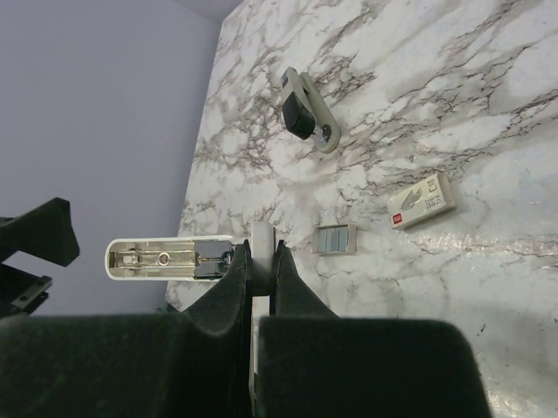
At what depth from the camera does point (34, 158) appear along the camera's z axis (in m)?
0.678

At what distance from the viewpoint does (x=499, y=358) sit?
231 millimetres

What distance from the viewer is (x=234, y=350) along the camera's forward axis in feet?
0.176

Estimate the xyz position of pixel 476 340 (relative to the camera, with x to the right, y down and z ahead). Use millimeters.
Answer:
(141, 93, 244)

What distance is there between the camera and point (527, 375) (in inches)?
8.53

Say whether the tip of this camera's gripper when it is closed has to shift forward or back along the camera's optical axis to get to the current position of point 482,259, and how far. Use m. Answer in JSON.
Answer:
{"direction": "forward", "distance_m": 0.103}

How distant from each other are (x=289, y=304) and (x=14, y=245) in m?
0.342

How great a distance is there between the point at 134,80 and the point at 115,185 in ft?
0.806

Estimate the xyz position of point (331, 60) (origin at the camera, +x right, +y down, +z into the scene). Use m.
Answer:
(0.067, -0.201, 0.455)

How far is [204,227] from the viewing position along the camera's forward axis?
0.687 m

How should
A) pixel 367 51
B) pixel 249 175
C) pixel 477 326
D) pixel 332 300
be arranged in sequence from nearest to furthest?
pixel 477 326, pixel 332 300, pixel 367 51, pixel 249 175

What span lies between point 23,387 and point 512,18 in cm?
36.0

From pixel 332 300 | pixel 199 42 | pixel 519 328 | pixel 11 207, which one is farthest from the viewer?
pixel 199 42

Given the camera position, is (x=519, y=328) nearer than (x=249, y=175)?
Yes

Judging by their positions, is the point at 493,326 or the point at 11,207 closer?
the point at 493,326

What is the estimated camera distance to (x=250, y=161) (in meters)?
0.584

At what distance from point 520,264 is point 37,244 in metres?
0.397

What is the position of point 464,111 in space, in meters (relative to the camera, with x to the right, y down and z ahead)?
(0.155, -0.084, 0.288)

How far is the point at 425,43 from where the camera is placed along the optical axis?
1.096 feet

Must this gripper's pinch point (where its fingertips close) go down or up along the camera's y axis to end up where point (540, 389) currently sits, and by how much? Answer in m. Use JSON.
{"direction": "down", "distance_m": 0.091}

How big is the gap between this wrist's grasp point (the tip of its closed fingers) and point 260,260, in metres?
0.024

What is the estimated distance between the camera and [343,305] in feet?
1.156

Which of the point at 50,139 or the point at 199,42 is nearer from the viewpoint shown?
the point at 50,139

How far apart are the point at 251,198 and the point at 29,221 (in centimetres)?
31.2

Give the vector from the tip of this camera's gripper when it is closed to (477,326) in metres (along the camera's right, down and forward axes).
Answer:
(0.148, 0.065, 0.097)

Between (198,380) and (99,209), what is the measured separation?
799mm

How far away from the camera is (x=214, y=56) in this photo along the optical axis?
0.889m
